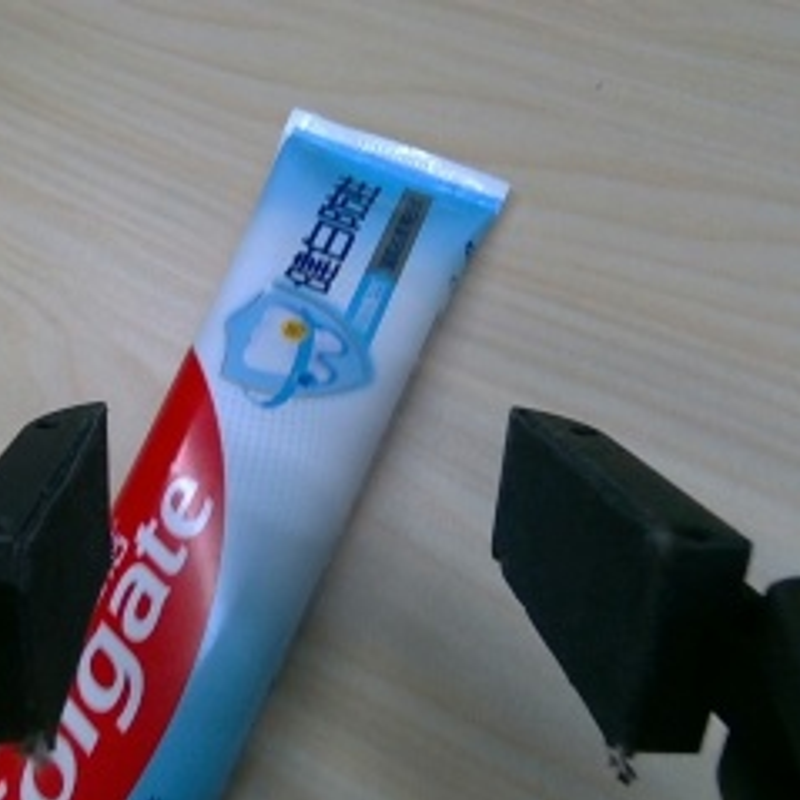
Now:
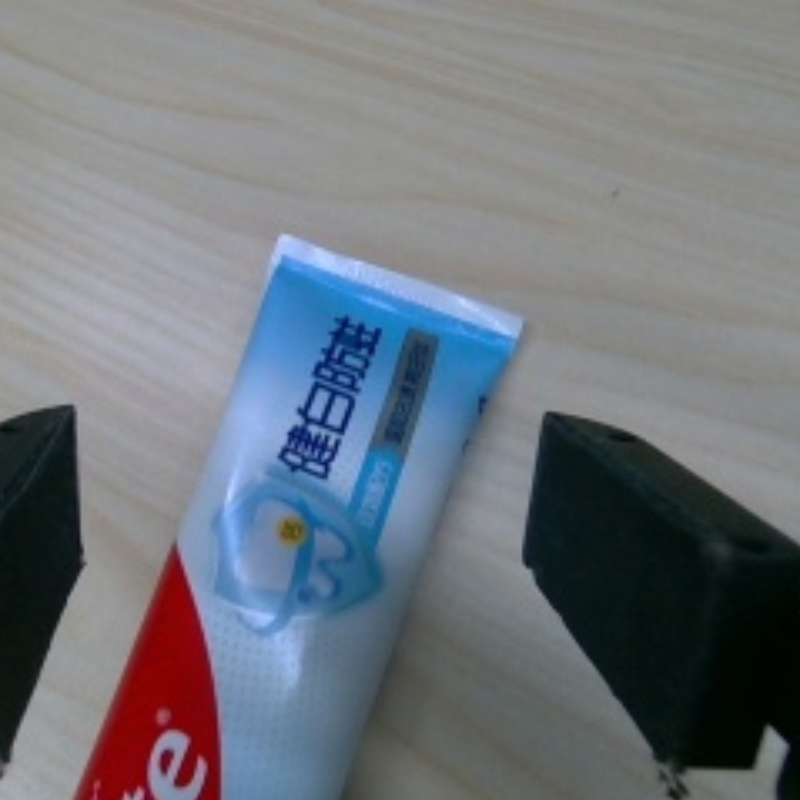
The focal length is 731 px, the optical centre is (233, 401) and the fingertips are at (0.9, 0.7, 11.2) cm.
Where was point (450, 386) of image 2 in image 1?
[441, 234]
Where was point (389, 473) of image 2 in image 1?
[383, 291]
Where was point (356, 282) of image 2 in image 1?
[359, 150]
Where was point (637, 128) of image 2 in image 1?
[621, 32]
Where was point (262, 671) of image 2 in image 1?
[265, 434]
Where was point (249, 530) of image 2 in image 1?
[256, 328]
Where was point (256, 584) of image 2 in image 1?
[261, 368]
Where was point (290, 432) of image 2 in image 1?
[296, 257]
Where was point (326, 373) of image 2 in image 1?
[329, 214]
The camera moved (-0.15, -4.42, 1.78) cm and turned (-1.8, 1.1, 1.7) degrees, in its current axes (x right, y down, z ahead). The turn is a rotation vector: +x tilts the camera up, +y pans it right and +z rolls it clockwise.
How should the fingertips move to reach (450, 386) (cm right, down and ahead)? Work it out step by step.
Match in image 1: (441, 234)
Lens distortion: small
With the camera's turn undone = (441, 234) rotated by (1.8, -1.1, -1.7) degrees = (422, 205)
Shift in y = 205 - 386 = -181 px
Pixels from centre = 205 - 401 = -196 px
Depth = (focal length · move down - pixels from centre · move ahead) / shift = (731 · (-4.42) - (-196) · 1.78) / (-181) = (-3231.02 - (-348.88)) / (-181) = -2882.14 / (-181) = 15.9 cm
Right of the camera = (x - centre x) · depth / focal length = (450 - 233) · 15.9 / 731 = 4.7 cm
Down from the camera = (y - centre y) · depth / focal length = (386 - 401) · 15.9 / 731 = -0.3 cm
From the fingertips = (right, down, depth) - fingertips = (4.7, -0.3, 15.9) - (0.9, 0.7, 11.2) = (3.8, -1.0, 4.7) cm
If I closed now, would that point be between the fingertips? no
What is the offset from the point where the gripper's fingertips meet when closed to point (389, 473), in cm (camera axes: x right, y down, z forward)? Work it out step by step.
Match in image 1: (383, 291)
Lens distortion: small
With the camera's turn undone = (383, 291) rotated by (1.8, -1.1, -1.7) degrees = (366, 264)
Shift in y = 264 - 473 = -209 px
Pixels from centre = 264 - 401 = -137 px
Depth = (focal length · move down - pixels from centre · move ahead) / shift = (731 · (-4.42) - (-137) · 1.78) / (-209) = (-3231.02 - (-243.86)) / (-209) = -2987.16 / (-209) = 14.3 cm
Right of the camera = (x - centre x) · depth / focal length = (389 - 233) · 14.3 / 731 = 3.1 cm
Down from the camera = (y - centre y) · depth / focal length = (473 - 401) · 14.3 / 731 = 1.4 cm
From the fingertips = (right, down, depth) - fingertips = (3.1, 1.4, 14.3) - (0.9, 0.7, 11.2) = (2.2, 0.7, 3.1) cm
If I closed now, would that point be between the fingertips? no
